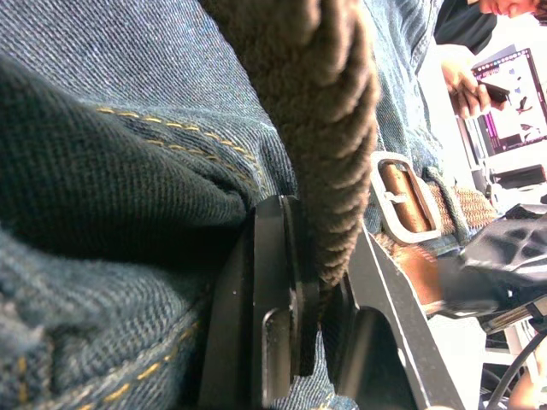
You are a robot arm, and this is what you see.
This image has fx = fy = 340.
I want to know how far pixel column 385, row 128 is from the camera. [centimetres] 17.7
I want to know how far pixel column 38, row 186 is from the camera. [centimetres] 5.1
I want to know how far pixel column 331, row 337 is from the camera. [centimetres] 6.4
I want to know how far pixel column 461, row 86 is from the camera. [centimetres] 77.8
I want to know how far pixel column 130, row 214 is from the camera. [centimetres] 6.0
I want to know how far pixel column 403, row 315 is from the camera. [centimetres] 5.8
